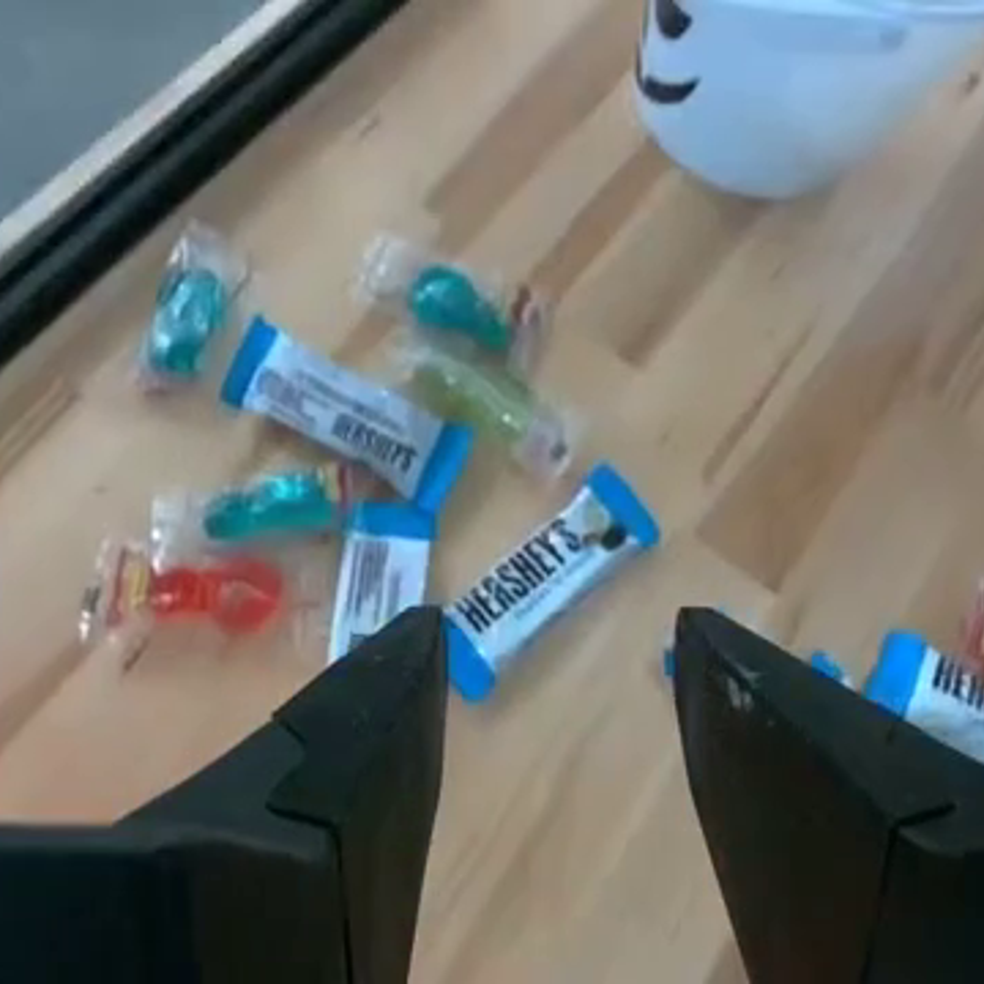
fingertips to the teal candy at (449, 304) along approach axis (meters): 0.25
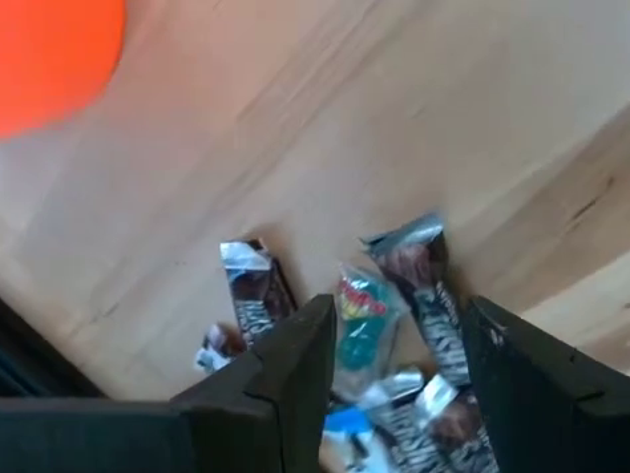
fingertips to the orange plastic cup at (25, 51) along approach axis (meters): 0.05
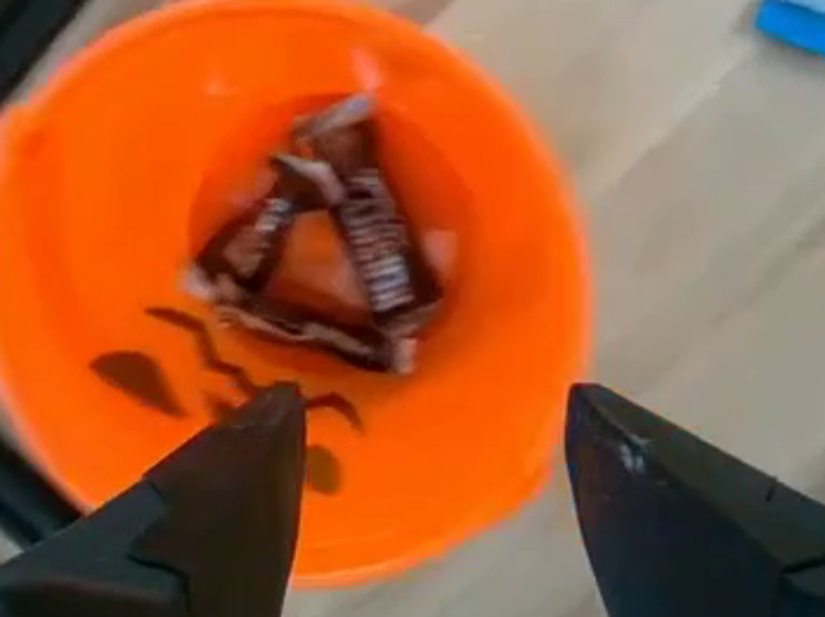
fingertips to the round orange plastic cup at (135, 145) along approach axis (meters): 0.12
